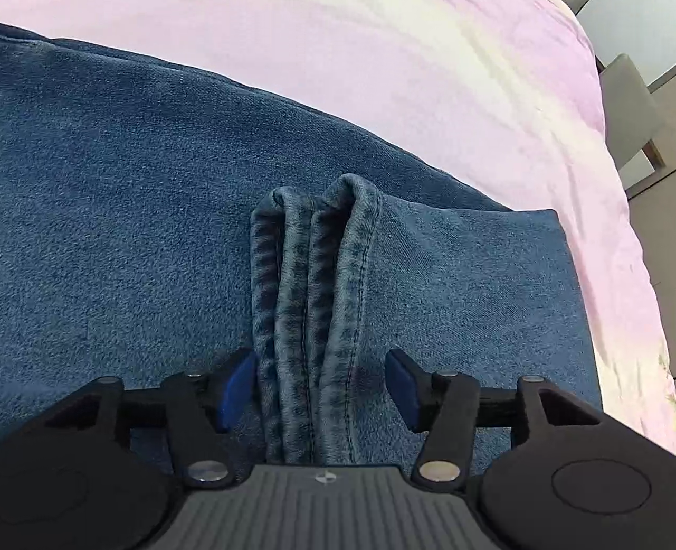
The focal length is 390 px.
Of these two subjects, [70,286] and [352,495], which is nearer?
[352,495]

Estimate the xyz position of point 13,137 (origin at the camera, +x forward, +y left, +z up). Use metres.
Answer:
(0.130, 0.149, 0.063)

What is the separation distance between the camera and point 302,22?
29.2 cm

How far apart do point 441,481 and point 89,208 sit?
0.511ft

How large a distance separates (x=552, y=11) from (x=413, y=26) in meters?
0.664

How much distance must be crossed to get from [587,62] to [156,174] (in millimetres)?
1078

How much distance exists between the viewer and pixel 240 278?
16.3cm

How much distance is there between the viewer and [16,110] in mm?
132

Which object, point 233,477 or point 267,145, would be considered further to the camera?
point 267,145

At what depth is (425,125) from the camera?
32.3 cm

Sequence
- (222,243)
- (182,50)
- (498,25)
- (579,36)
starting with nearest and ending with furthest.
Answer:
(222,243), (182,50), (498,25), (579,36)

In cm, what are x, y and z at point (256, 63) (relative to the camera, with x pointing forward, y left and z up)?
(24.2, 5.5, 14.6)

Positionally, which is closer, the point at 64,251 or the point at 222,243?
the point at 64,251

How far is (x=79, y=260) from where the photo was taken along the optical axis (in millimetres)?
130

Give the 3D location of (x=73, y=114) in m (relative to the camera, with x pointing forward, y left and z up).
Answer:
(0.149, 0.127, 0.077)

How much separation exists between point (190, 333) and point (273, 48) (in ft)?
0.728

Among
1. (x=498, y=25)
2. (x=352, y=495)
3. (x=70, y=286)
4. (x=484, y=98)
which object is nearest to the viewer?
(x=352, y=495)

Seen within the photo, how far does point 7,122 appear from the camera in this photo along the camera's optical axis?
129mm

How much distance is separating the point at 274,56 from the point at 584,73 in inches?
35.31

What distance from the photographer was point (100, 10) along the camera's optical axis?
0.188 meters

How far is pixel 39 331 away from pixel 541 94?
29.52 inches

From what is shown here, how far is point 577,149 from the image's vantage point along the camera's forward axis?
1.881 feet

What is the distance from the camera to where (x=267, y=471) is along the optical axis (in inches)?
2.52
